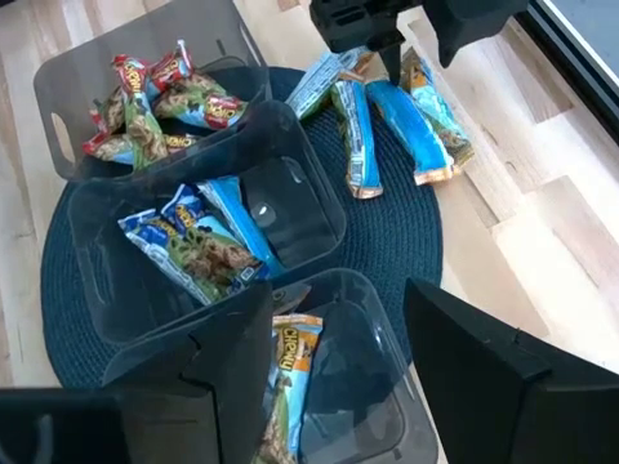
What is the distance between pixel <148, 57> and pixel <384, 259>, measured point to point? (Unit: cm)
30.1 centimeters

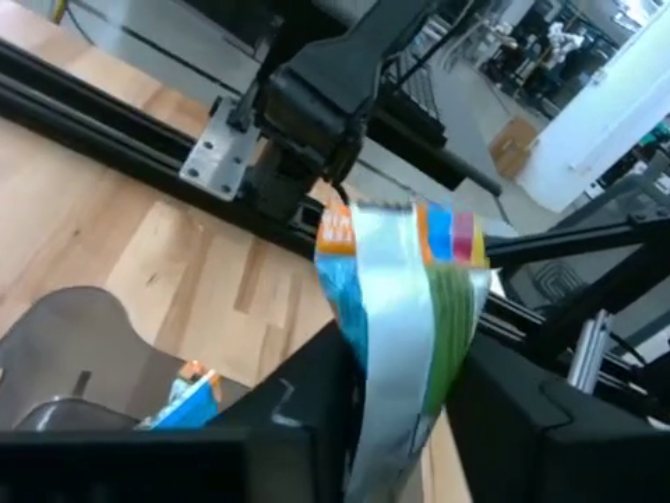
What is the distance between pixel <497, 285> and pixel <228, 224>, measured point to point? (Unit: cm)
37.6 centimeters

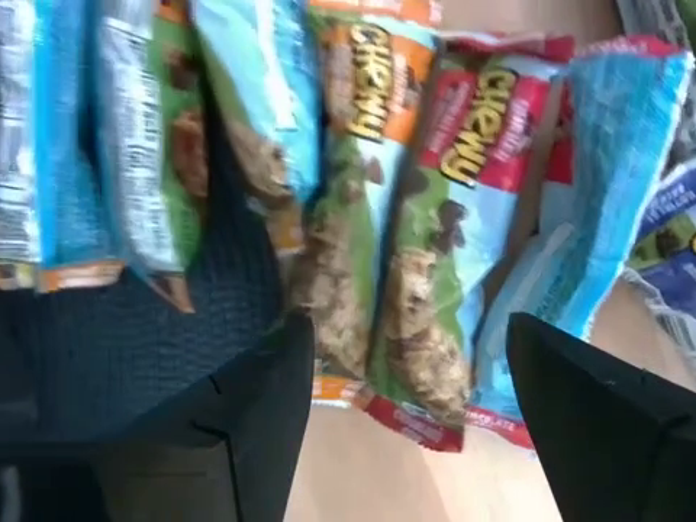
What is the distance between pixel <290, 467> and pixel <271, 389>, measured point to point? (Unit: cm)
2.3 centimeters

